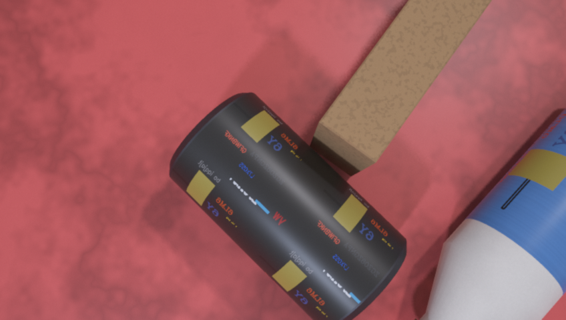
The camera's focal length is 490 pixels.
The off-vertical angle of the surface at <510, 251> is 66°.
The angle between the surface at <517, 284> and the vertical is 88°.
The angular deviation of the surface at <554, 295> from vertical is 48°.
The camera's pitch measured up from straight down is 6°.
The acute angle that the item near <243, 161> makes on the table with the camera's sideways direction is 44°.
